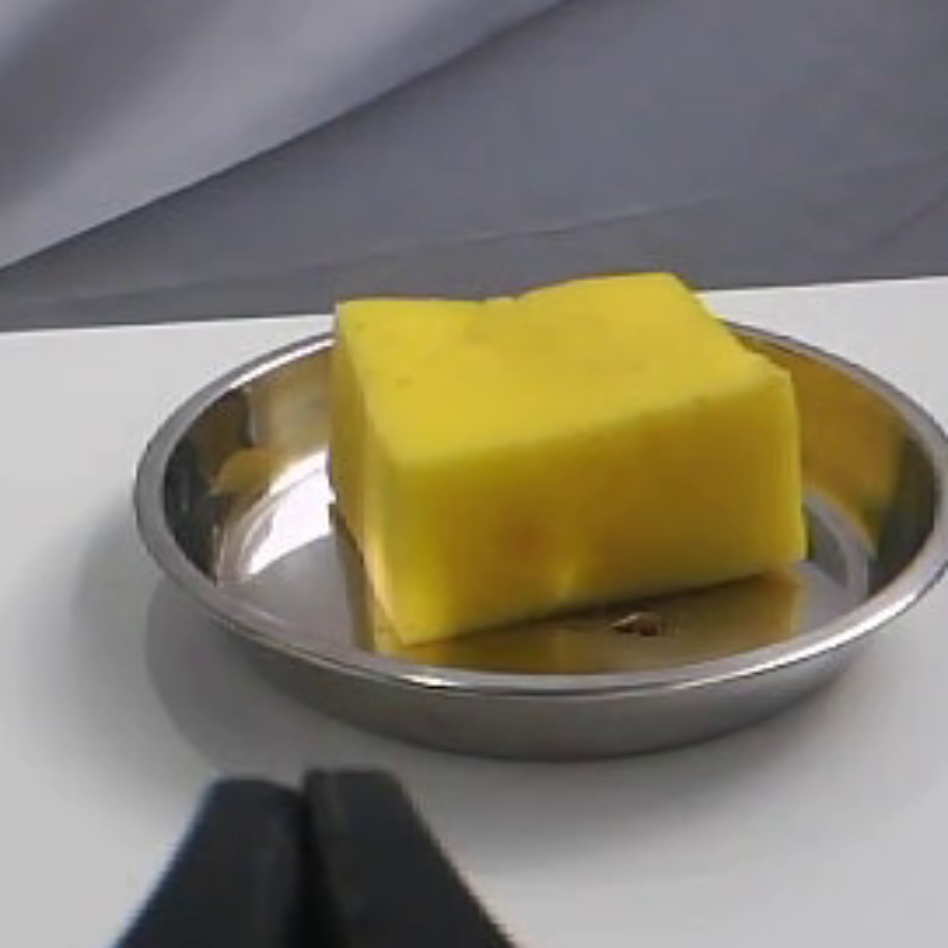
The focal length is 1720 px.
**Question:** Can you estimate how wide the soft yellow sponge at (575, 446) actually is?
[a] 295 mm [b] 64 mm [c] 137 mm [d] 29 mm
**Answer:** c

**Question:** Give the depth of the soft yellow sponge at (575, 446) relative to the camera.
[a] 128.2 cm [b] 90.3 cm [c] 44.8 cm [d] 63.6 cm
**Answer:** c

